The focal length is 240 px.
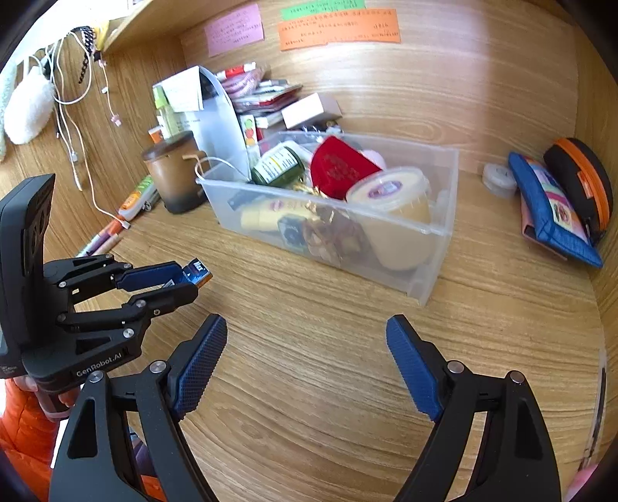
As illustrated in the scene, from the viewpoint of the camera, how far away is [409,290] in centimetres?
17.9

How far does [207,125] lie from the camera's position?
1.146 feet

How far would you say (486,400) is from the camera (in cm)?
5.3

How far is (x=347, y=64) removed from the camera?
29.2 centimetres

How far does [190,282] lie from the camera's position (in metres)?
0.17

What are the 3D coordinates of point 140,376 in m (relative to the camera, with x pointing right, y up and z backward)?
(-0.057, -0.041, -0.060)

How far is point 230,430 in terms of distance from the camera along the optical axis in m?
0.13

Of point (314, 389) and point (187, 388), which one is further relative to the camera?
point (314, 389)

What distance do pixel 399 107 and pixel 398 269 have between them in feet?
0.97

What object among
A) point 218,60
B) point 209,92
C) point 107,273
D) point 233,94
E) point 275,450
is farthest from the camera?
point 218,60

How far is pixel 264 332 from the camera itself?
0.599 feet

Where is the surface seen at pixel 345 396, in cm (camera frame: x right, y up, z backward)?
(2.6, -9.2, -13.8)

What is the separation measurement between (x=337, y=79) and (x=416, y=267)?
0.35m

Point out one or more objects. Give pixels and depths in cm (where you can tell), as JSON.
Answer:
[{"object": "blue pouch", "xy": [552, 216]}, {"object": "orange-trimmed case", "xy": [583, 182]}, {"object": "desk", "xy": [309, 367], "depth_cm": 15.7}, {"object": "box", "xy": [195, 272], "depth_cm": 17.7}]

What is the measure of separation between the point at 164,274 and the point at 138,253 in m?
0.17

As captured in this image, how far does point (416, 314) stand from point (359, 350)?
5.5cm

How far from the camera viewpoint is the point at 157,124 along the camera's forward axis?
38.5cm

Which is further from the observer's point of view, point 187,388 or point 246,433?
point 246,433
